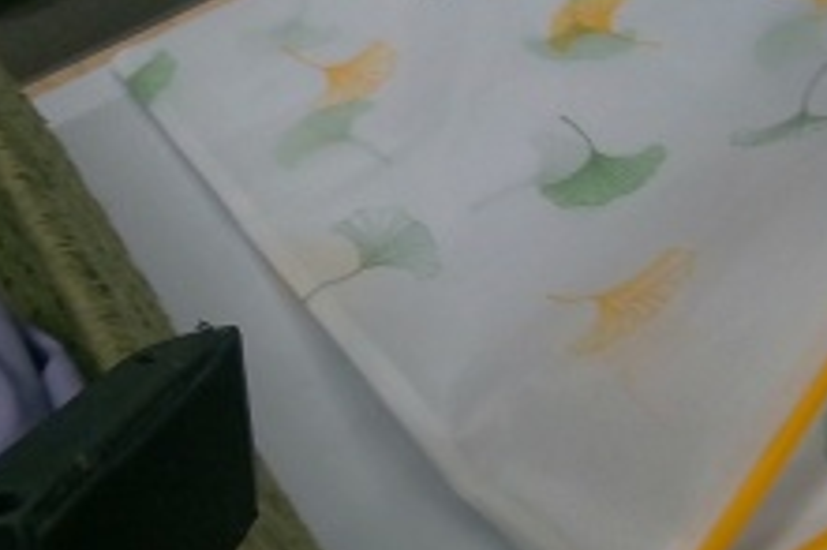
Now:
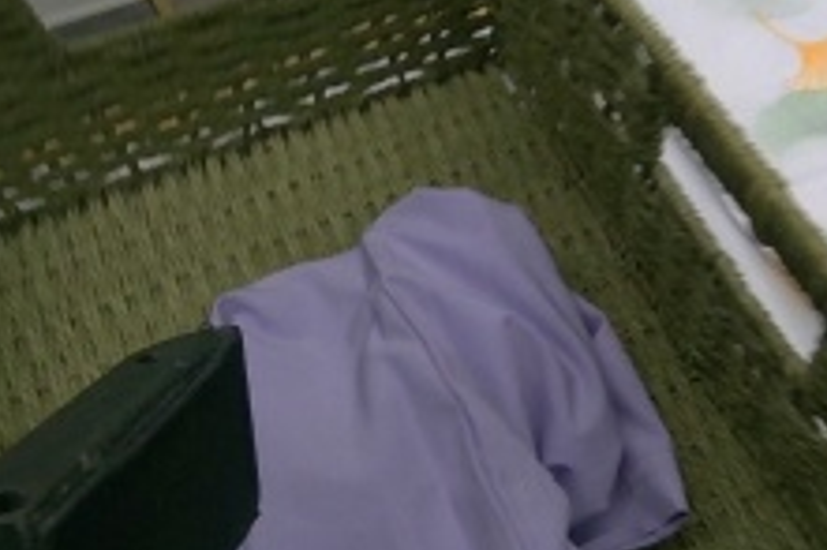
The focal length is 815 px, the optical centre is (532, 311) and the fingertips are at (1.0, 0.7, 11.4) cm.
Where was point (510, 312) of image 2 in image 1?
out of view
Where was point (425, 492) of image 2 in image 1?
out of view
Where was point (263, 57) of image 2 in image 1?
out of view
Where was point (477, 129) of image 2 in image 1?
[4, 203]
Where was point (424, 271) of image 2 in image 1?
out of view
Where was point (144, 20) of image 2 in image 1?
out of view
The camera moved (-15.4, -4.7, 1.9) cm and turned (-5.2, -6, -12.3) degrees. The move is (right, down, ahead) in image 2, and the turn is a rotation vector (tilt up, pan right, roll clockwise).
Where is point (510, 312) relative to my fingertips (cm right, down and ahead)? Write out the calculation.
Match in image 1: out of view, so can't triangulate
Depth ≈ 24.5 cm
Right of the camera = (x - centre x) · depth / focal length = (510 - 532) · 24.5 / 815 = -0.7 cm
Down from the camera = (y - centre y) · depth / focal length = (312 - 311) · 24.5 / 815 = 0.0 cm
Offset = (right, down, depth) - fingertips = (-0.7, 0.0, 24.5) - (1.0, 0.7, 11.4) = (-1.7, -0.7, 13.1) cm
If I closed now, would that point be between the fingertips? no
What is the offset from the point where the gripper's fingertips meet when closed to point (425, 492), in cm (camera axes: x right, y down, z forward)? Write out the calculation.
Match in image 1: out of view, so can't triangulate
Depth ≈ 20.6 cm
Right of the camera = (x - centre x) · depth / focal length = (425 - 532) · 20.6 / 815 = -2.7 cm
Down from the camera = (y - centre y) · depth / focal length = (492 - 311) · 20.6 / 815 = 4.6 cm
Offset = (right, down, depth) - fingertips = (-2.7, 4.6, 20.6) - (1.0, 0.7, 11.4) = (-3.7, 3.9, 9.2) cm
If I closed now, would that point be between the fingertips? no
